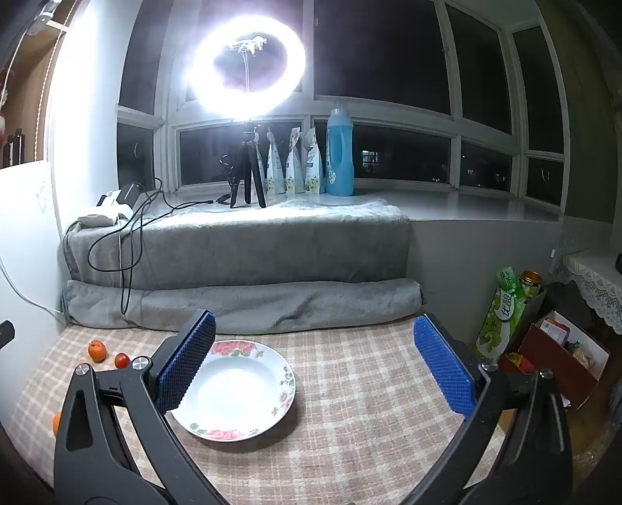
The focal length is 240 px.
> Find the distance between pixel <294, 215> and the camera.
0.425 metres
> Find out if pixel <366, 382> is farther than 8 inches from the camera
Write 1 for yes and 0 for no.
1
